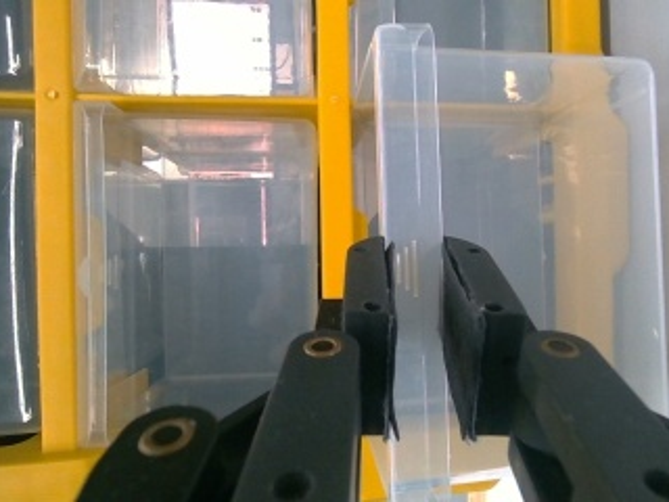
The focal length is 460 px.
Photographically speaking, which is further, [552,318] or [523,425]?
[552,318]

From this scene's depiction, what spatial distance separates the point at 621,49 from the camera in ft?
0.557

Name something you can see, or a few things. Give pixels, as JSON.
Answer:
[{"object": "clear drawer", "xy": [506, 210]}]

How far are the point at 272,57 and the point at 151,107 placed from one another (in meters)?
0.048

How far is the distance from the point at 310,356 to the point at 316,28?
0.142 meters

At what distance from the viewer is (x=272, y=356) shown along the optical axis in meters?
0.194

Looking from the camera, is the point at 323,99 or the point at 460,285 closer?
the point at 460,285

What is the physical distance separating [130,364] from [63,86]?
0.328ft

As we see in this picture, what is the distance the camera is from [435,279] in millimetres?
90

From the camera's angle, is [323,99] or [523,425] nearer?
[523,425]

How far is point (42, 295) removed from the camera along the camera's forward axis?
0.157m

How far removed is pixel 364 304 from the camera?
0.252 ft

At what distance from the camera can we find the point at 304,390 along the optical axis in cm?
6.2

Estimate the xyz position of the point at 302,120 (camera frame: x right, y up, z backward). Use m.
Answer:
(-0.012, 0.049, -0.172)

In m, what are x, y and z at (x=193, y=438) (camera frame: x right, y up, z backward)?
(-0.018, -0.023, -0.058)

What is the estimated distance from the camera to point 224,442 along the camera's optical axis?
0.206 feet

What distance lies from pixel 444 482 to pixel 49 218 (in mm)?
146

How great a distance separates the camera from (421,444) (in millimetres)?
88
